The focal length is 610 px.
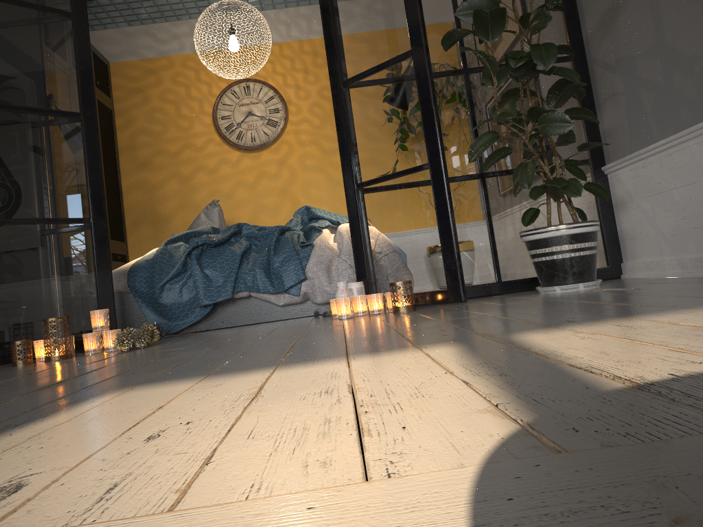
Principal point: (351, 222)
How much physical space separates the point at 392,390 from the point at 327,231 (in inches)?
118

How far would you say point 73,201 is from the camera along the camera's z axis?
306 centimetres

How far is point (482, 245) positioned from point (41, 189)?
2.23 metres

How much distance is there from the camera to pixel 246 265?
3.60 m

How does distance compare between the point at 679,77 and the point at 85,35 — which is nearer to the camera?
the point at 679,77

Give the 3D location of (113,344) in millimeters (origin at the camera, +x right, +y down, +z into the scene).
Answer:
(-1022, 525, 2610)

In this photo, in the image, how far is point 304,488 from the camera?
19.2 inches

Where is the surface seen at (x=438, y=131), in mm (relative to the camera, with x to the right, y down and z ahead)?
(400, -418, 2800)

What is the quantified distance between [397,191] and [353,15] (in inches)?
38.2

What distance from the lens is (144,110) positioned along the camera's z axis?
5938 millimetres

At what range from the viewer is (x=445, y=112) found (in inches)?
129

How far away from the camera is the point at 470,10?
8.57 ft

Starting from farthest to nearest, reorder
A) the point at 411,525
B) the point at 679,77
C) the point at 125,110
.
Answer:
the point at 125,110, the point at 679,77, the point at 411,525

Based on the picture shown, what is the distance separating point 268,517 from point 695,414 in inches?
15.4

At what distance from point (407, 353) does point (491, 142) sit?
1.65m

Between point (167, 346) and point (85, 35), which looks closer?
point (167, 346)

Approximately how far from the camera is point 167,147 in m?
5.90

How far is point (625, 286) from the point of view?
8.14 feet

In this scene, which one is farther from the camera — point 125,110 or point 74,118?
point 125,110

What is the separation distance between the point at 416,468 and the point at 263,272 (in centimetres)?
309

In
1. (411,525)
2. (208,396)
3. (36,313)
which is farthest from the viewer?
(36,313)

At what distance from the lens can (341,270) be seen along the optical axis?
3511 mm

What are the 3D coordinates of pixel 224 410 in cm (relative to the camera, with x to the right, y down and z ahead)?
(-19, 28, 89)
